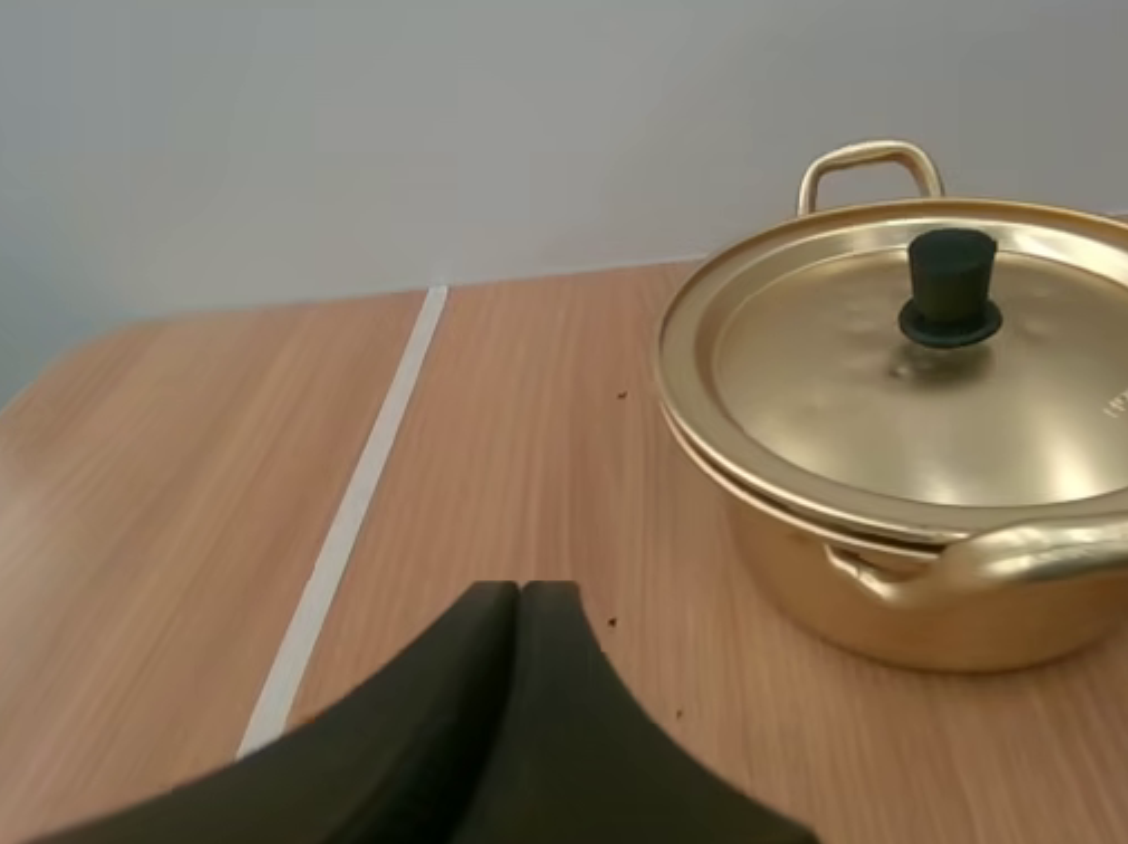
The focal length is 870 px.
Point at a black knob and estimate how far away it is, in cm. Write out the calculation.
Pixel: (950, 313)
Opposite edges: (950, 228), (950, 347)
Apparent size = 347 - 228 = 119 px
Actual size ≈ 3.2 cm
Distance = focal length × actual size / apparent size = 870 × 3.2 / 119 = 23.4 cm
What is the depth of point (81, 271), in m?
0.487
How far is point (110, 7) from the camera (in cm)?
39.6
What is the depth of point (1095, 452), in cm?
20.7
